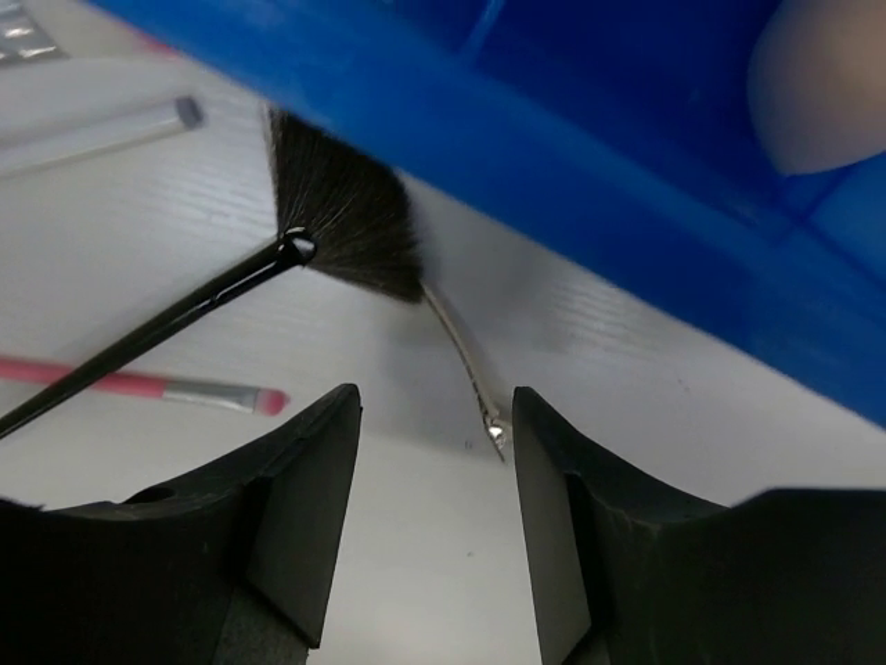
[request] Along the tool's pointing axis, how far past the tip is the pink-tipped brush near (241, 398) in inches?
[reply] 0.6
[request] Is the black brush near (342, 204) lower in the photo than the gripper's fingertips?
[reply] no
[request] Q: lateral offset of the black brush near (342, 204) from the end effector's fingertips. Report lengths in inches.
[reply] 0.9 to the left
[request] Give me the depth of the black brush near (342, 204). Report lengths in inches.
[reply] 5.5
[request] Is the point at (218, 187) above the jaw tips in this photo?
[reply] yes
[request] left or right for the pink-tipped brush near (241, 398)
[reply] left
